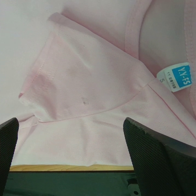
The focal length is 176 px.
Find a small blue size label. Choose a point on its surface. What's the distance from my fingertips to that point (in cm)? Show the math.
Where the fingertips would meet: pixel (72, 117), depth ≈ 14.9 cm
Small blue size label: pixel (179, 76), depth ≈ 16.9 cm
Ahead = object depth - fingertip depth = 16.9 - 14.9 = 2.0 cm
Right of the fingertips ≈ 10.4 cm
Down from the fingertips ≈ -3.7 cm
Total distance = √(ahead² + right² + down²) = √(2.0² + 10.4² + (-3.7)²) = 11.2 cm
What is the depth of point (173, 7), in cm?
15.2
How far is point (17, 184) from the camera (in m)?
0.41
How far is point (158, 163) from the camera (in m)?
0.09
